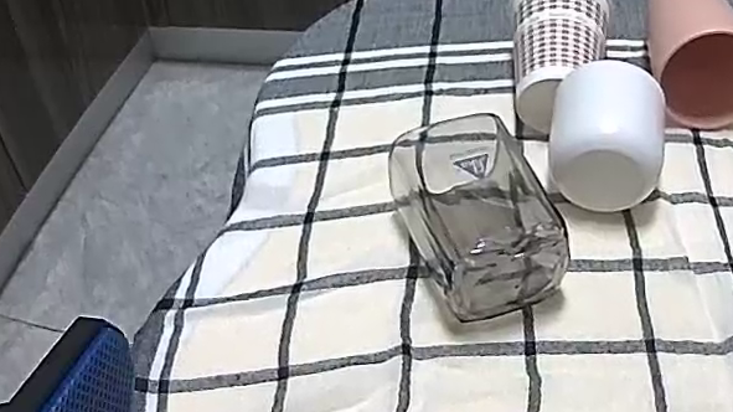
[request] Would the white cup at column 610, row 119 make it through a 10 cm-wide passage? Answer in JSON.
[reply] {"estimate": true}
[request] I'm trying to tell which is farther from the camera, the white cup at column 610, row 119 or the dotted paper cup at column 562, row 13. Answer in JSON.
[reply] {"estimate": "dotted paper cup"}
